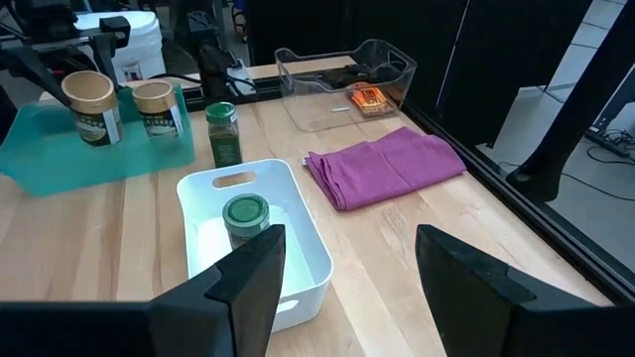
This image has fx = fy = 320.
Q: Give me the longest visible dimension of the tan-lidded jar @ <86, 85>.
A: 0.102 m
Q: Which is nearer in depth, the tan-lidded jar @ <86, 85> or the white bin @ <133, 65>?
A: the tan-lidded jar
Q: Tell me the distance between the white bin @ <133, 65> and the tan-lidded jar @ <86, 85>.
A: 1.500 m
